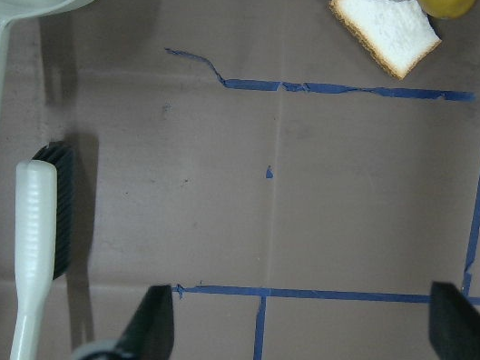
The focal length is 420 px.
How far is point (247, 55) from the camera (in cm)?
44.5
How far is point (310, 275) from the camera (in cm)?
49.1
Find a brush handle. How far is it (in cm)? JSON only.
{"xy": [35, 195], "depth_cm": 40.9}
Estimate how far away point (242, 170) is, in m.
0.468
